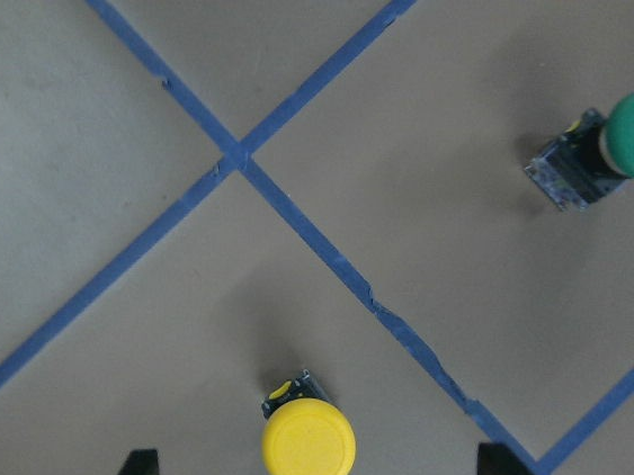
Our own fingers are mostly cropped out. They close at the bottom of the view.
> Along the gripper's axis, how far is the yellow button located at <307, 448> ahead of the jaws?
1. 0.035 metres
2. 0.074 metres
2
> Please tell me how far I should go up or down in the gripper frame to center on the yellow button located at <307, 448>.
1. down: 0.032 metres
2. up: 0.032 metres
1
